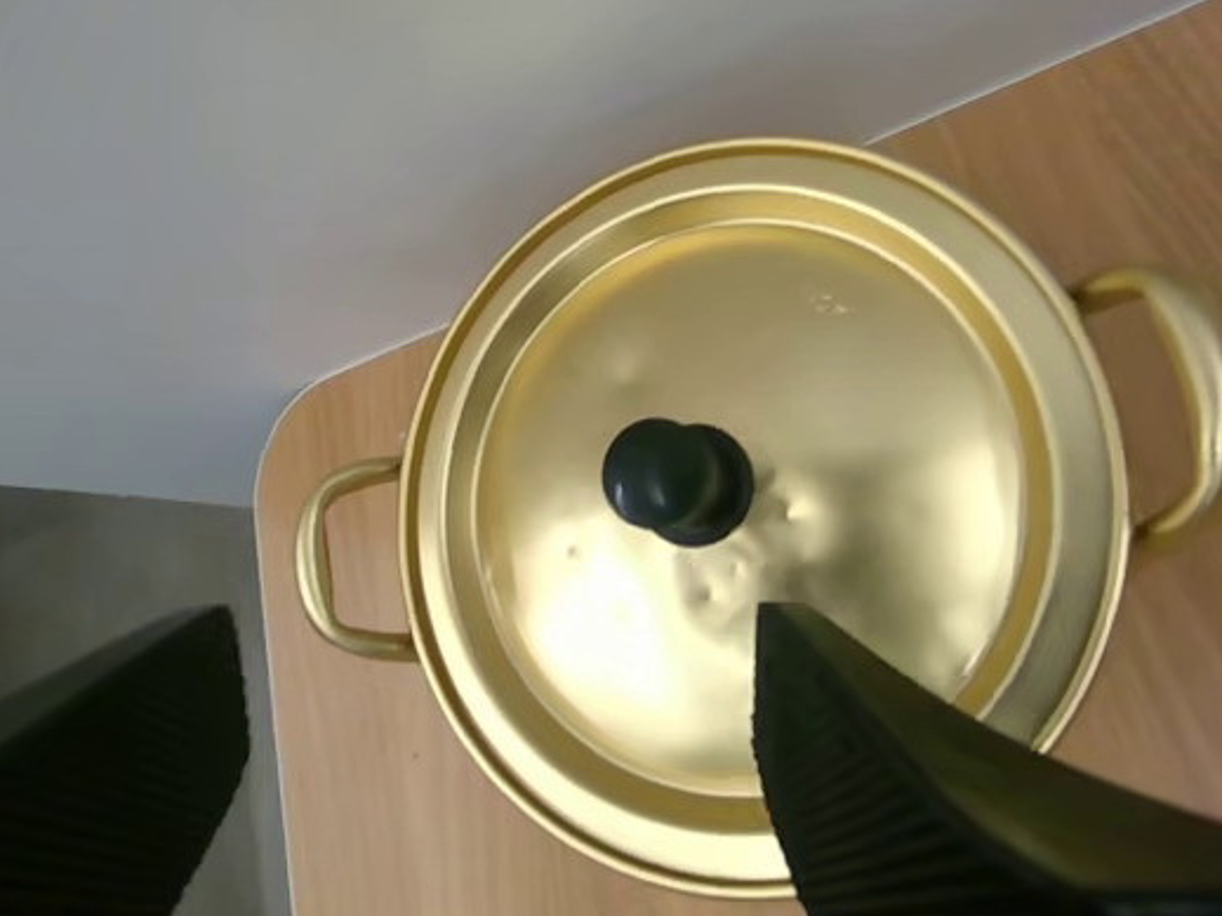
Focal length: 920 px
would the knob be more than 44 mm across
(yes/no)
No.
